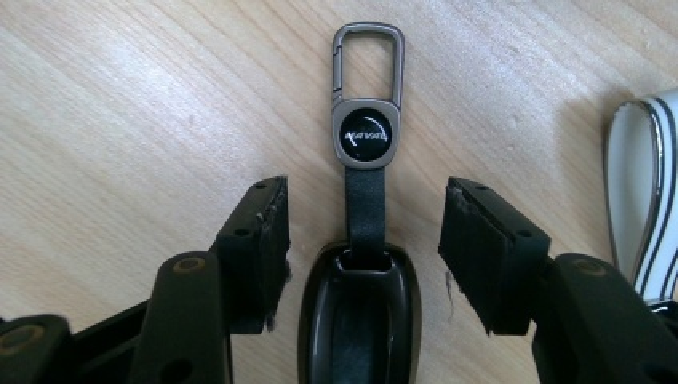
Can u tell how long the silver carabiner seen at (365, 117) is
4.3 centimeters
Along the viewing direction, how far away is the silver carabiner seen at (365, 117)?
10.2 centimeters
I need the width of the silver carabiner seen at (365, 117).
2.1 centimeters
